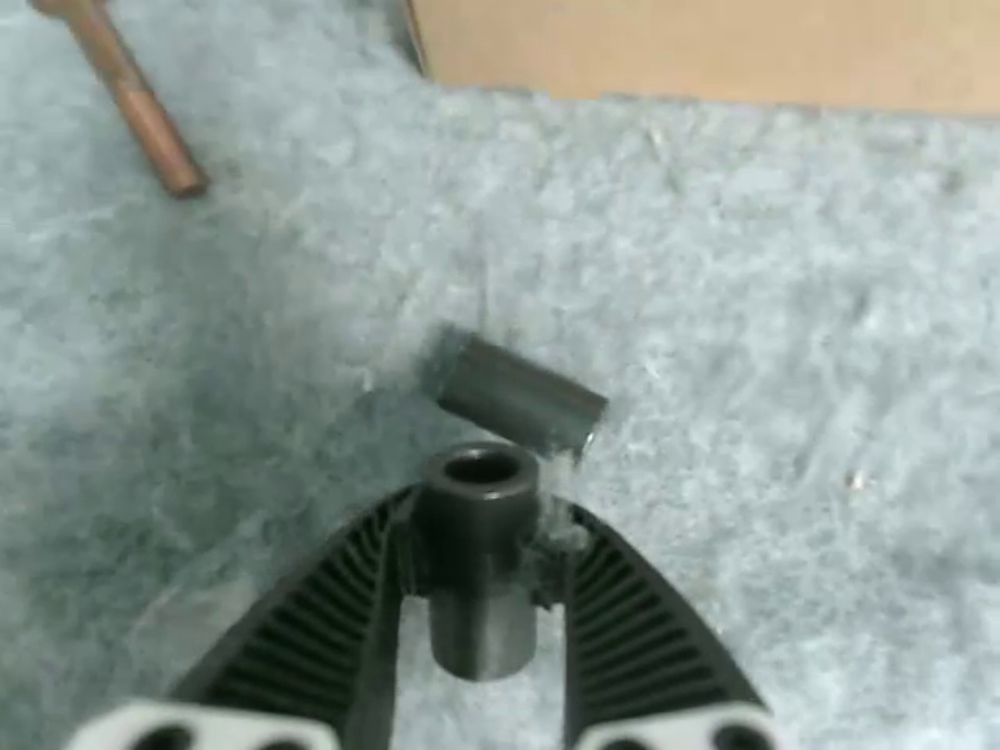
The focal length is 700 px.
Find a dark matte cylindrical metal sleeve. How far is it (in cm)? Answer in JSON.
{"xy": [494, 389], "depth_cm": 14.5}
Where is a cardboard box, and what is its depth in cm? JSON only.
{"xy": [849, 53], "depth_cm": 15.5}
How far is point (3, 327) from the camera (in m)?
0.164
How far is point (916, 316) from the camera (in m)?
0.161
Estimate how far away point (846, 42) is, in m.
0.152
